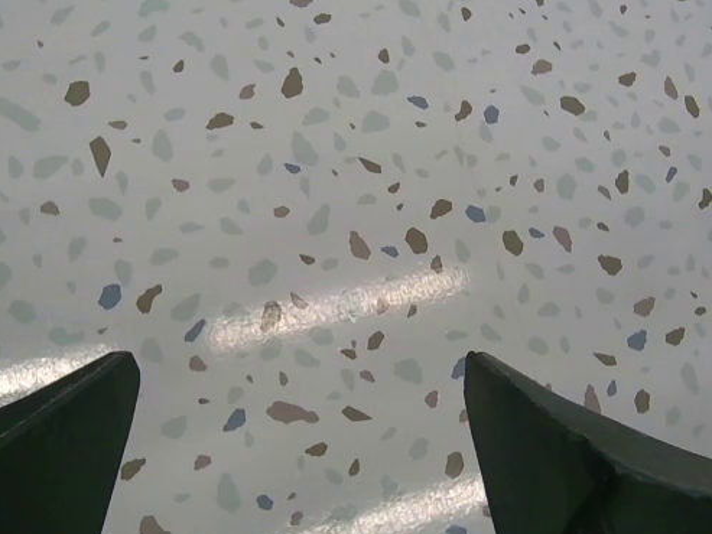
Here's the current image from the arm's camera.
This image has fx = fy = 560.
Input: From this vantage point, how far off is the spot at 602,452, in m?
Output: around 0.084 metres
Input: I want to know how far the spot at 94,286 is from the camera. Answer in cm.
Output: around 32.4 centimetres
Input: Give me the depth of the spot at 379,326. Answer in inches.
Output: around 14.2 inches
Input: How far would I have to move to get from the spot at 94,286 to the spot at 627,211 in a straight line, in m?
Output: around 0.377 metres
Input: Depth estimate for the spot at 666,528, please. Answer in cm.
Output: around 6.3 centimetres
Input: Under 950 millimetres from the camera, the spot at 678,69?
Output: yes
